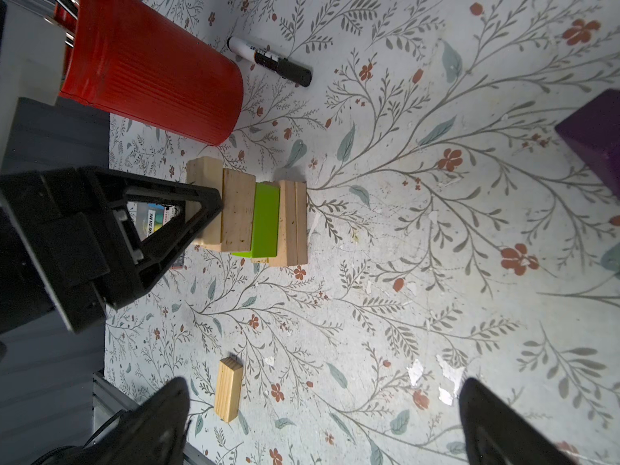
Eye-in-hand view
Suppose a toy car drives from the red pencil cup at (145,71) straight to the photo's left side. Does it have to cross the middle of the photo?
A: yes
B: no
B

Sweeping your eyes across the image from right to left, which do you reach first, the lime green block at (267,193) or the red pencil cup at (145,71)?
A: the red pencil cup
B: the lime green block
B

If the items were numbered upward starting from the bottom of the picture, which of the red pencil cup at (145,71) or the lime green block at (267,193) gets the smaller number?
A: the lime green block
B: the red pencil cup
A

